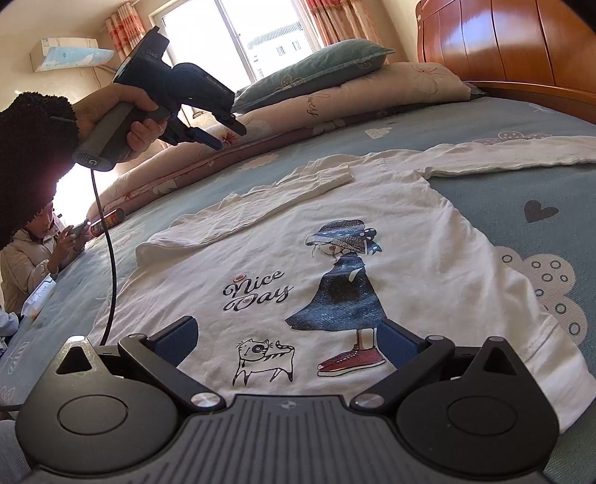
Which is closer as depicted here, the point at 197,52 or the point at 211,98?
the point at 211,98

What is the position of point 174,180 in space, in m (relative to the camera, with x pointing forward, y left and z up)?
(1.102, 0.490, 0.323)

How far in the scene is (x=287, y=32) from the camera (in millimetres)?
1997

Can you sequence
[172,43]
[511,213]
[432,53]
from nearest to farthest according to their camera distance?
[511,213], [432,53], [172,43]

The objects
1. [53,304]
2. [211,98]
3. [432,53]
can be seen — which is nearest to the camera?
[211,98]

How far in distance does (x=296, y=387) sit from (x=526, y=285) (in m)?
0.16

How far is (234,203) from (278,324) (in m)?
0.37

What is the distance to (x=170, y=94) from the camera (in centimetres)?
25.2

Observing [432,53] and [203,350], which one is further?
[432,53]

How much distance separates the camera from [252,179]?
2.147ft

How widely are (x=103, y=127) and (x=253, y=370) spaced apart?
0.844 feet

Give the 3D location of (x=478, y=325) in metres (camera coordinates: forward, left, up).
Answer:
(0.131, -0.112, -0.041)

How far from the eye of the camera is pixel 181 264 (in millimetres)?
377

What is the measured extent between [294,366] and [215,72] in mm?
2910

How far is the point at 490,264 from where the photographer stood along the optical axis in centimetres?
15.8

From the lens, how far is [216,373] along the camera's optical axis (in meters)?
0.18

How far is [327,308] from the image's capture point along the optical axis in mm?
198

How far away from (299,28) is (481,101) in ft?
7.07

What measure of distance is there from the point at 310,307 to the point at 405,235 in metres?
0.11

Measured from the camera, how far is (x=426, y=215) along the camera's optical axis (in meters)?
0.24

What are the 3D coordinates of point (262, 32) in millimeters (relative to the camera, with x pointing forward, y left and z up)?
(2009, 243, 2117)

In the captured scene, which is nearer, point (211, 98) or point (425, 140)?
point (211, 98)

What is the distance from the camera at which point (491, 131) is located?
38.8 cm
